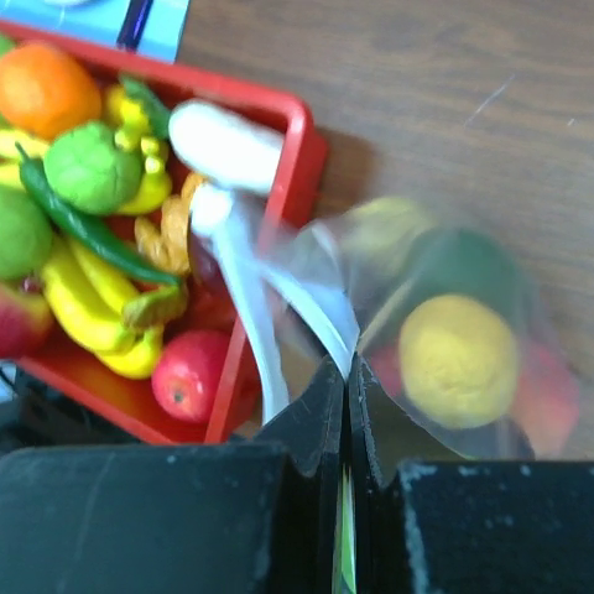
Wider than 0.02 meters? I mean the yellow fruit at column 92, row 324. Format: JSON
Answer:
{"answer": true}
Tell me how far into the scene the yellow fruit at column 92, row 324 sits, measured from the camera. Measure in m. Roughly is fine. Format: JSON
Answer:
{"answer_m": 0.42}
